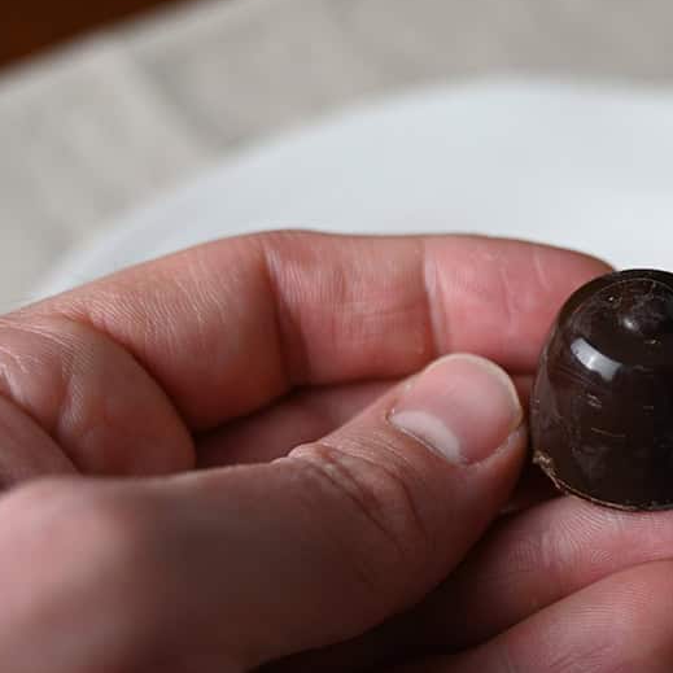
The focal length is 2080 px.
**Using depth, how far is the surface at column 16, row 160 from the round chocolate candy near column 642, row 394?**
~6.1 inches

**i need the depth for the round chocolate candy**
~9.5 inches

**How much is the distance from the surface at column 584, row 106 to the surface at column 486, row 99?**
~0.6 inches

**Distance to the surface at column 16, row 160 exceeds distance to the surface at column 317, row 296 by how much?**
~2.8 inches

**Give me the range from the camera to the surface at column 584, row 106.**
~13.4 inches

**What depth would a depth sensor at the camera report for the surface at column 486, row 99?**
~13.4 inches

